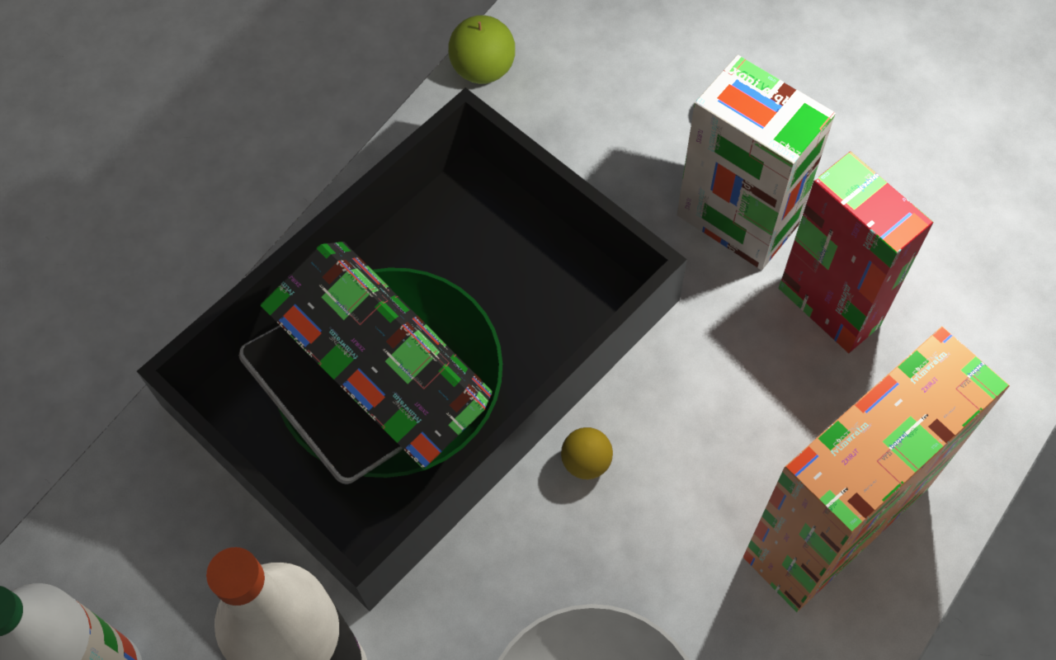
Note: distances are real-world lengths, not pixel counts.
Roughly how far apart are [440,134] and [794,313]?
0.352 m

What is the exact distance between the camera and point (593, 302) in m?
1.145

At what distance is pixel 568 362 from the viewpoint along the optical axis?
1.041 m

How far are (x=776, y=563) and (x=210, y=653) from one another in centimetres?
44.8

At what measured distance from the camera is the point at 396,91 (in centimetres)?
235.4

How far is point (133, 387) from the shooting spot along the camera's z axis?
211.0 cm

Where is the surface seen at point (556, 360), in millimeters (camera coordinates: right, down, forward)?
(25, 27, 1121)

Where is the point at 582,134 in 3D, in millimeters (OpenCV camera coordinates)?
(51, -186, 1226)

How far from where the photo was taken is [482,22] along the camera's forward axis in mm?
1213

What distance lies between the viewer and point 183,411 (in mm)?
1030

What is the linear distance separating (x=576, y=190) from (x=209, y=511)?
0.411m

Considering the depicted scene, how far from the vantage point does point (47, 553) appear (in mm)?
1059

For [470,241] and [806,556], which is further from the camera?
[470,241]

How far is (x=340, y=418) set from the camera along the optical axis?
3.399 ft

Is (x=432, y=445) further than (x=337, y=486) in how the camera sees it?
No

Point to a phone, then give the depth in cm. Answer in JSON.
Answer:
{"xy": [318, 407], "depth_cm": 103.5}

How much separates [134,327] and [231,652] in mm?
1430

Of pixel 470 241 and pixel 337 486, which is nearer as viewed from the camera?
pixel 337 486
